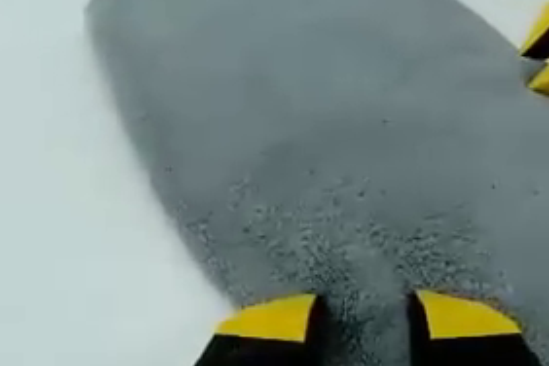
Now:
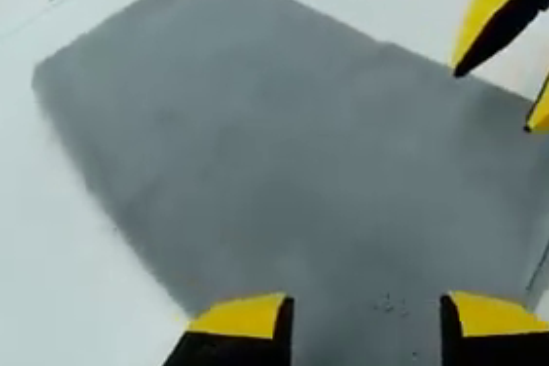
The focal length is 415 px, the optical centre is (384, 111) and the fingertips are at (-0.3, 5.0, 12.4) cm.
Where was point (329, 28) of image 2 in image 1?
[438, 2]
